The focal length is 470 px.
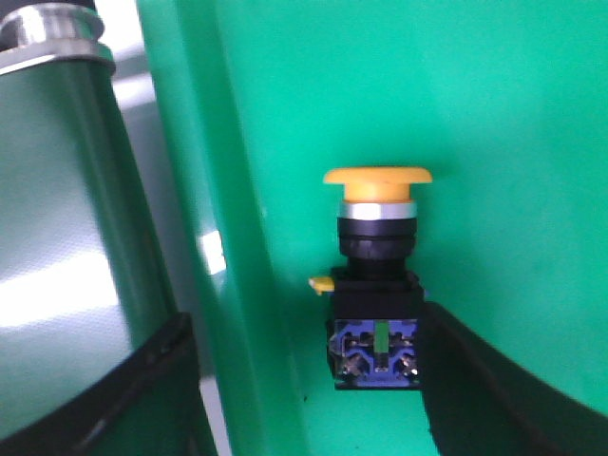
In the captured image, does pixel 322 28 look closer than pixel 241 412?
No

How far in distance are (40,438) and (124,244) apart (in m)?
0.068

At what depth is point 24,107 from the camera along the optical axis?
0.416 ft

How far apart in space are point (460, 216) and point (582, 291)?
5.9cm

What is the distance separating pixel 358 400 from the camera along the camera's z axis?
194 millimetres

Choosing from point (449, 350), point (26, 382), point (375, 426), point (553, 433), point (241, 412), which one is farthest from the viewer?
point (375, 426)

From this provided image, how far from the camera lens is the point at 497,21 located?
0.196 metres

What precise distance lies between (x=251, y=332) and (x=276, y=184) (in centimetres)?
6.1

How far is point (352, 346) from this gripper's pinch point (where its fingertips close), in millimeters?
50

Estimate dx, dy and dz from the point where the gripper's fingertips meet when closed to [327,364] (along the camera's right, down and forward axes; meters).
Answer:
(0.008, 0.029, 0.077)

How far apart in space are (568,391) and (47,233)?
0.662ft

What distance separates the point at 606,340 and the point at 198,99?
0.621 ft

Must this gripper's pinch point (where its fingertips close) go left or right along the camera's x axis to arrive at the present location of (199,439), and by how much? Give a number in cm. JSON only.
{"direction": "left", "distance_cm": 3.1}

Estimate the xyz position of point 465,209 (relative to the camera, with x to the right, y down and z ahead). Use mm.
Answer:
(69, -3, 196)

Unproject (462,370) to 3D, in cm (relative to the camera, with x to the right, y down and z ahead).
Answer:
(3.0, 2.8, 8.7)

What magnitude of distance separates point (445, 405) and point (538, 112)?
0.146 metres

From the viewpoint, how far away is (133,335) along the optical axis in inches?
5.03

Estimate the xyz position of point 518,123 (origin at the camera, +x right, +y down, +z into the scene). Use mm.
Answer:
(90, -39, 196)

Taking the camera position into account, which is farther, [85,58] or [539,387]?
[85,58]

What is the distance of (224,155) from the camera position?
177 millimetres

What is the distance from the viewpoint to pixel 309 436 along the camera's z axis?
0.192m

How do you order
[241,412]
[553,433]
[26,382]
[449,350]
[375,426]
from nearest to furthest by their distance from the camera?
[553,433], [449,350], [26,382], [241,412], [375,426]

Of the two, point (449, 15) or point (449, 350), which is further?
point (449, 15)

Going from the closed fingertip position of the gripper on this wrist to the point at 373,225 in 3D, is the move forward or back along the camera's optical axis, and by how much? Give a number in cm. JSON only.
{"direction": "forward", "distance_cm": 4.7}

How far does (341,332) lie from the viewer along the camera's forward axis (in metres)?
0.162

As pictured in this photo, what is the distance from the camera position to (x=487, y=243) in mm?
196

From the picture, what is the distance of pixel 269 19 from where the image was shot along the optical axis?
0.196 m
